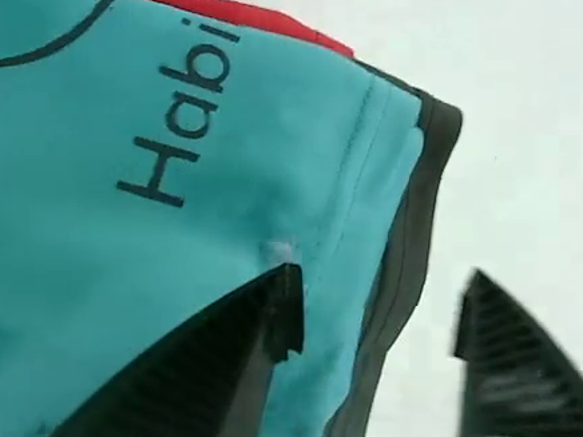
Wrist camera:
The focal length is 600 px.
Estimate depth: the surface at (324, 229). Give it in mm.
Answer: 173
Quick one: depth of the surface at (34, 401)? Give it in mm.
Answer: 149
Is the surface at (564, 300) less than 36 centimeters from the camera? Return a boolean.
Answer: True
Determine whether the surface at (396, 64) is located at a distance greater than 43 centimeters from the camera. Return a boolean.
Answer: False
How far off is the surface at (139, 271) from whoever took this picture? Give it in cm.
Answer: 16.2
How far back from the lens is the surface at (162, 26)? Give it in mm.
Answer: 171
